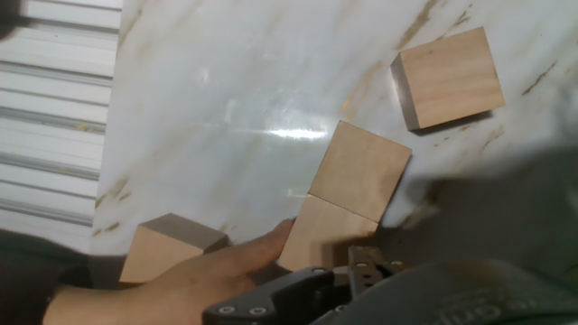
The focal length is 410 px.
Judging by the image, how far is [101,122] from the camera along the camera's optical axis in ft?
1.280

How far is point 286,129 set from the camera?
36.9cm

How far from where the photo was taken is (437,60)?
0.294 metres

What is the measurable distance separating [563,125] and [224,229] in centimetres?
30.5

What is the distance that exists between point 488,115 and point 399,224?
4.69 inches

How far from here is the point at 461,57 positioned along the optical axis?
29.1 centimetres

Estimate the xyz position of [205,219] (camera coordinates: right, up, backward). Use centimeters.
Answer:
(-8.3, -5.2, -38.0)

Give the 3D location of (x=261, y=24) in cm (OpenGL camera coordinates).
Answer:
(-3.0, 12.6, -36.9)

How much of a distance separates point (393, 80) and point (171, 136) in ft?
0.684

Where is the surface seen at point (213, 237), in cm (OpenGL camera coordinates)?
(-7.0, -6.4, -35.4)

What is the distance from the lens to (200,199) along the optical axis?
380 mm

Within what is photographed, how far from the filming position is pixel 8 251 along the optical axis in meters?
0.406

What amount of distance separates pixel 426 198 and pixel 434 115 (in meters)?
0.089

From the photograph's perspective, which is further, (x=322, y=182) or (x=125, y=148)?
(x=125, y=148)

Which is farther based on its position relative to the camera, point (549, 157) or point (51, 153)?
point (51, 153)

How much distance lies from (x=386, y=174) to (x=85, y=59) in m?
0.301

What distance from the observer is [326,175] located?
12.07 inches

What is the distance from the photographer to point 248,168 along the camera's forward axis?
1.227 ft

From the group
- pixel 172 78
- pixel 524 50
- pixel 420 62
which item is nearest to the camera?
pixel 420 62

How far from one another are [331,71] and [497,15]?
14.4 centimetres

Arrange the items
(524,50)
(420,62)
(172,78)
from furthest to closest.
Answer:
(172,78) → (524,50) → (420,62)

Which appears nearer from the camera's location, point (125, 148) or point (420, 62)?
point (420, 62)

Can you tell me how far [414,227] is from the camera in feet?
1.173
